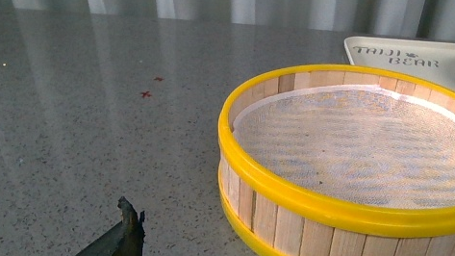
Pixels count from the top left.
Tell me how far the end effector's fingertips are from the steamer basket seen at 345,247. In cm, please. Answer in a sentence. Answer: The straight-line distance between the gripper tips and the steamer basket seen at 345,247 is 12.4 centimetres.
